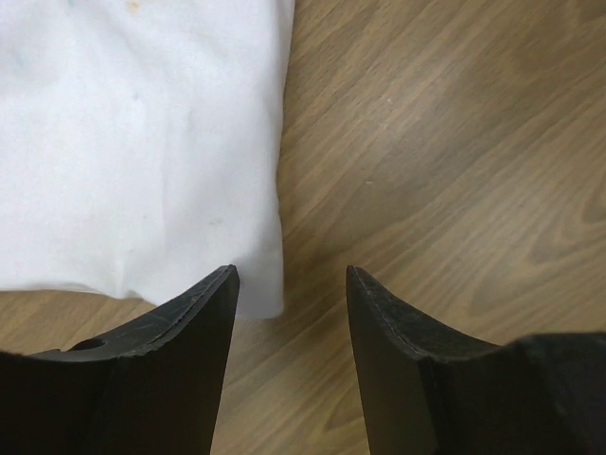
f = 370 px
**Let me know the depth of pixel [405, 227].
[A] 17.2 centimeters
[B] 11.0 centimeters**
[A]

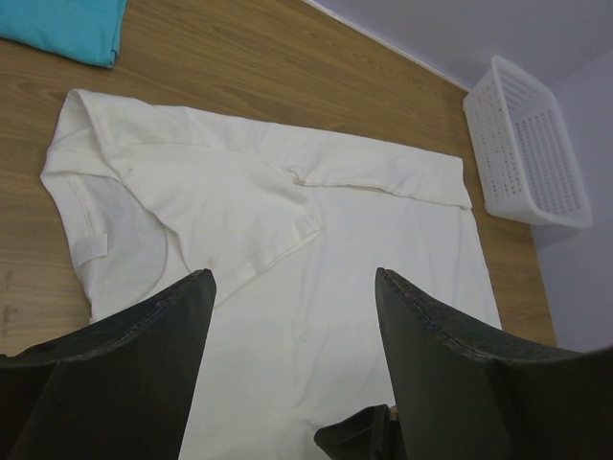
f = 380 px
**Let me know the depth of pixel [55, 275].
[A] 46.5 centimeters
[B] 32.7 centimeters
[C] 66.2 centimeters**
[B]

